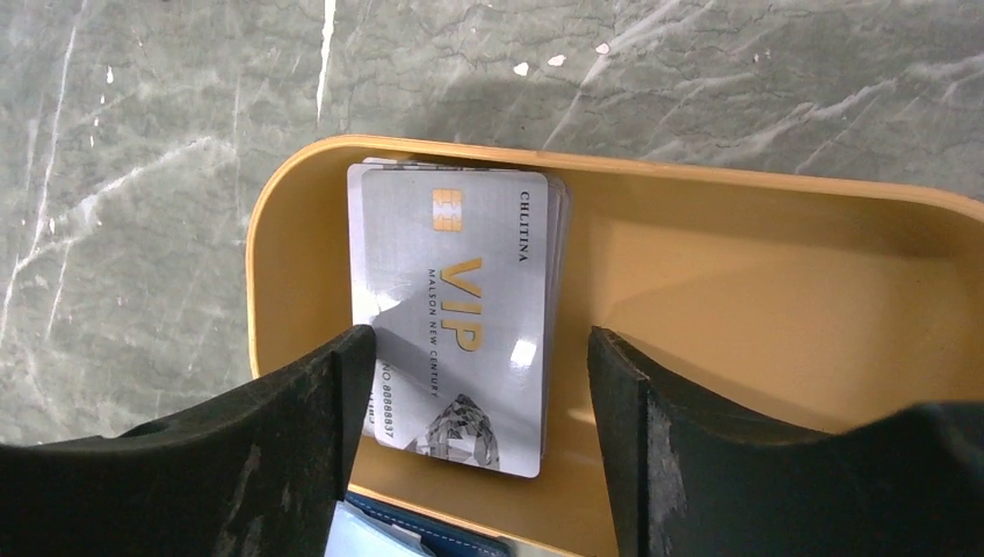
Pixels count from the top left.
Is the orange tray at x=790, y=284 inside 6 centimetres of the manipulator's finger tips? (yes/no)
=> no
How far sideways must you move the gripper to be aligned with the pale VIP credit card at x=449, y=229? (in cm)
=> left by 0.8
What depth would a depth sensor at the camera report for the pale VIP credit card at x=449, y=229? (in cm) Just the number.
=> 13.4
